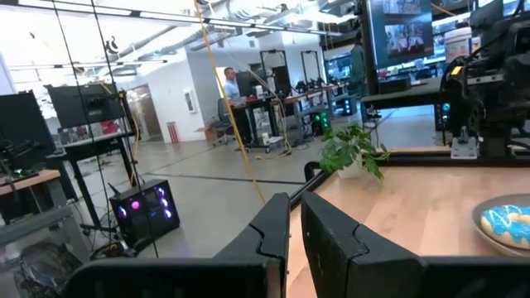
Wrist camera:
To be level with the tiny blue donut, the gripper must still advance 213 mm.
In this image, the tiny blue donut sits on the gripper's right.
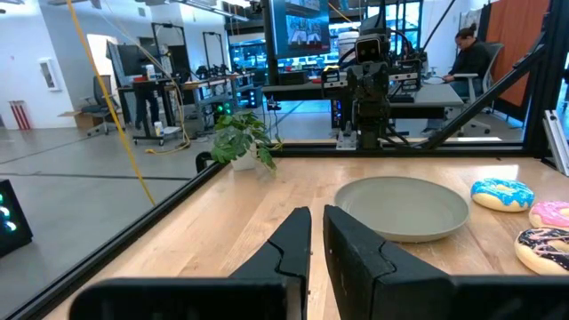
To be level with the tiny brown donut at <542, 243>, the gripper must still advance 180 mm.
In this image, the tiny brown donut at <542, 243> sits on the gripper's right.
